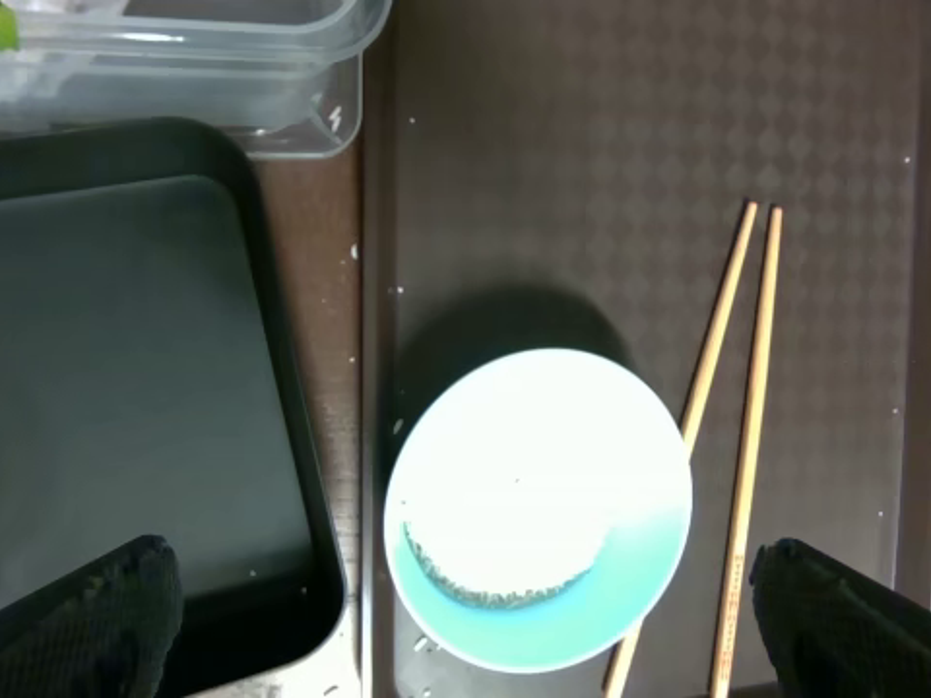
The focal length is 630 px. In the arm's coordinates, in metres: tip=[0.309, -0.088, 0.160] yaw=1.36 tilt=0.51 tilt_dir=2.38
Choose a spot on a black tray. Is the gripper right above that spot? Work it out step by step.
Black tray: pixel (66, 351)
Where the gripper would land: (346, 421)
Gap right in the image ≈ -0.100 m
Gap up in the image ≈ 0.028 m
Image right, in the arm's axes = (cos(yaw), sin(yaw)) = (cos(1.36), sin(1.36)) = (0.209, 0.978)
Image up, in the arm's axes = (-sin(yaw), cos(yaw)) = (-0.978, 0.209)
Move = gap right × image right + gap up × image up = -0.100 × (0.209, 0.978) + 0.028 × (-0.978, 0.209) = (-0.048, -0.092) m
Target = tip + move = (0.309, -0.088) + (-0.048, -0.092) = (0.261, -0.180) m
Length of the move = √((-0.048)² + (-0.092)²) = 0.104 m
Lined up (within 0.02 m)? 0.104 ≥ 0.02, so no
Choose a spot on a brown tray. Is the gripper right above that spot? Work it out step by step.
Brown tray: pixel (584, 123)
Where the gripper would land: (346, 421)
Gap right in the image ≈ 0.101 m
Gap up in the image ≈ 0.129 m
Image right, in the arm's axes = (cos(yaw), sin(yaw)) = (cos(1.36), sin(1.36)) = (0.209, 0.978)
Image up, in the arm's axes = (-sin(yaw), cos(yaw)) = (-0.978, 0.209)
Move = gap right × image right + gap up × image up = 0.101 × (0.209, 0.978) + 0.129 × (-0.978, 0.209) = (-0.105, 0.126) m
Target = tip + move = (0.309, -0.088) + (-0.105, 0.126) = (0.204, 0.038) m
Length of the move = √((-0.105)² + 0.126²) = 0.164 m
Lined up (within 0.02 m)? 0.164 ≥ 0.02, so no
